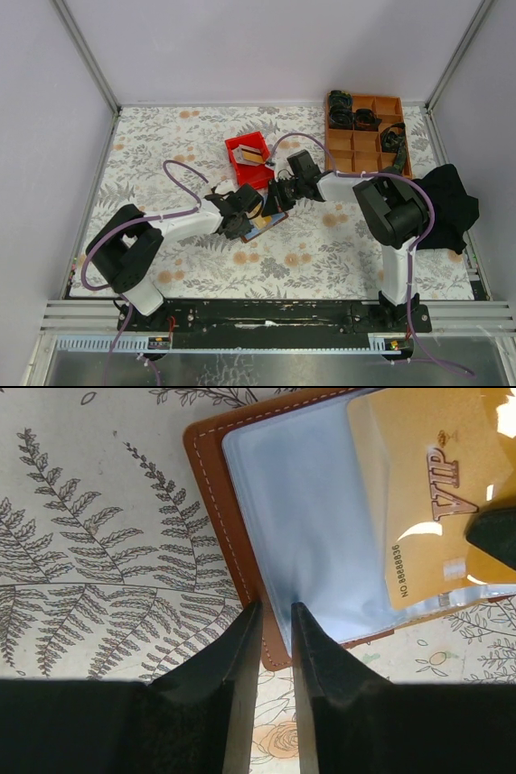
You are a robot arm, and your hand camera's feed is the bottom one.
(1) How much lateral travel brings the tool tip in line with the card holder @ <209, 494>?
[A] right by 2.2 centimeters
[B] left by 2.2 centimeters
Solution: B
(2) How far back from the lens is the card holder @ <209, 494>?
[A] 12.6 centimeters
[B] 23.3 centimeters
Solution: A
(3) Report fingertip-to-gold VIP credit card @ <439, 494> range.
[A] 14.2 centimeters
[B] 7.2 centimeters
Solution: B
